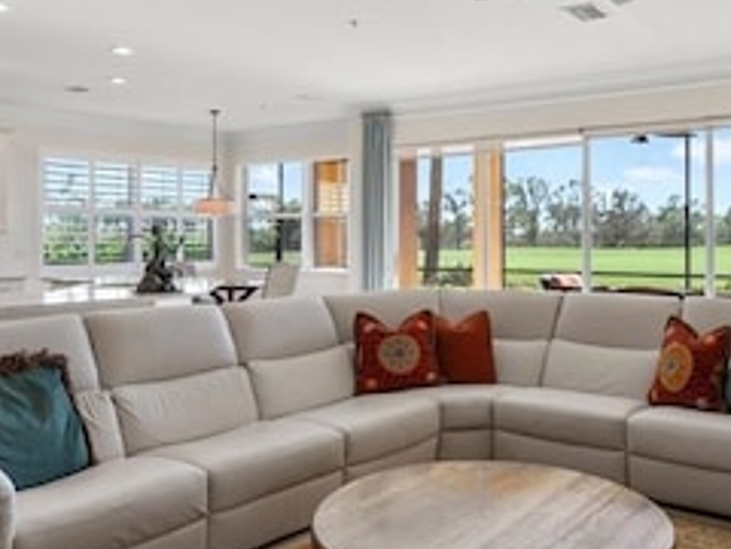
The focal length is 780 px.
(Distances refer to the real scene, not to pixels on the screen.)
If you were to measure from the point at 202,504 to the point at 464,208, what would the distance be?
18.2 feet

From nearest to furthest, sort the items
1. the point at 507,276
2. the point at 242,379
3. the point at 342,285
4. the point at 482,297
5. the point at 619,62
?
the point at 242,379 < the point at 482,297 < the point at 619,62 < the point at 507,276 < the point at 342,285

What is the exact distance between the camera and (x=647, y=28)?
4.93m

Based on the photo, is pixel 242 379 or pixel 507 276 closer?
pixel 242 379

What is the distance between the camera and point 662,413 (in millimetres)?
3649

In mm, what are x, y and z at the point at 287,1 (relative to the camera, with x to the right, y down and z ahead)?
(-425, -1593, 4492)

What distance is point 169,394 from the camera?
3.49 metres

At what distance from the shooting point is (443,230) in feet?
27.2

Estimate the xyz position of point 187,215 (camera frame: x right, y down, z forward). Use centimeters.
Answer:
(-221, -79, 1012)

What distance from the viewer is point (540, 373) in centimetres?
450

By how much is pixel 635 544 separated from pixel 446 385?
215cm

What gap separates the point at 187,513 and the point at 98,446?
18.6 inches

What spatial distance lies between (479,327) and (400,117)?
410 cm

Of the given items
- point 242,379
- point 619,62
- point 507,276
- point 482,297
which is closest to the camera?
point 242,379

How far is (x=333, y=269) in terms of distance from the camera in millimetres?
9353

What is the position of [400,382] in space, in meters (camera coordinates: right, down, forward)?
(0.22, 0.59, 4.33)

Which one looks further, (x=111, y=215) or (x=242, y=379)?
(x=111, y=215)

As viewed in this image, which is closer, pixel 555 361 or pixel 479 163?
pixel 555 361

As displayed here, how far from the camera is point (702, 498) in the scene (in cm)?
342

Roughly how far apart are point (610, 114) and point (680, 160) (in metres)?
0.73

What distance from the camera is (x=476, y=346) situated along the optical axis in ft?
14.9

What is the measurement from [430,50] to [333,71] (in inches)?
43.5

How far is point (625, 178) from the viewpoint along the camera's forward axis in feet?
21.9
